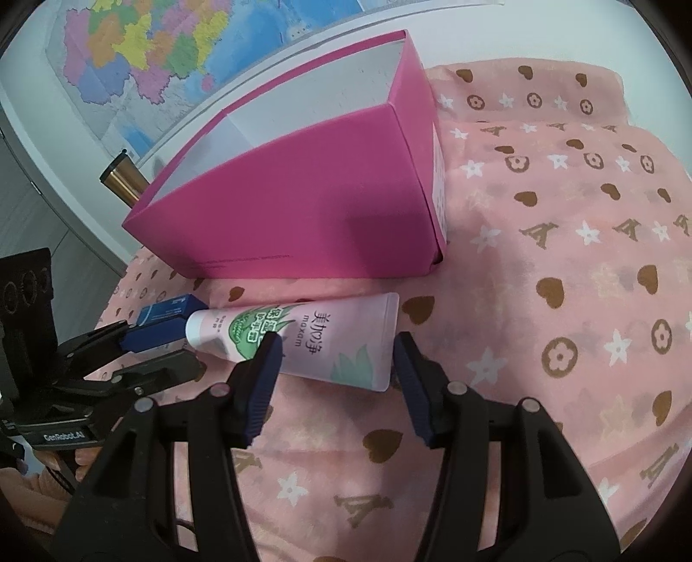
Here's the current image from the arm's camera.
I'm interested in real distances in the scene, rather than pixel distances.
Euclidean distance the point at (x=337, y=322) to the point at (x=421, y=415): 66 millimetres
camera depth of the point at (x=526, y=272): 119 millimetres
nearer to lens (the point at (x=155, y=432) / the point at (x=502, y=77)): The point at (x=155, y=432)
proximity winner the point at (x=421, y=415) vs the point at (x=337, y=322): The point at (x=421, y=415)
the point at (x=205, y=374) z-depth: 182 millimetres
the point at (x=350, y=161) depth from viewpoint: 97 millimetres
